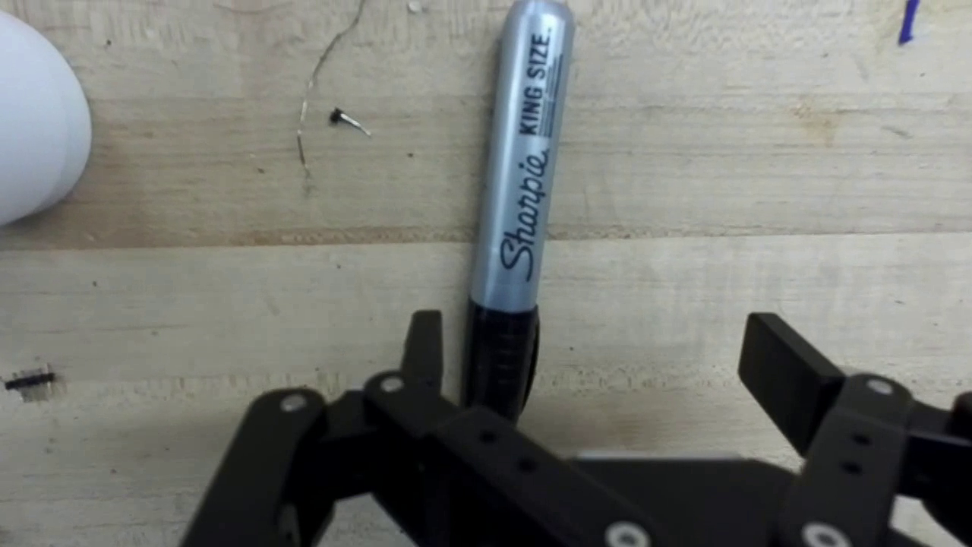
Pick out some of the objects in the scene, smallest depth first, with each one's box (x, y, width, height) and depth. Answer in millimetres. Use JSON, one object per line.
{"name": "white rounded object", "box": [0, 11, 92, 214], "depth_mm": 152}
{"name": "gray Sharpie marker", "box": [462, 0, 112, 421], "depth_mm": 173}

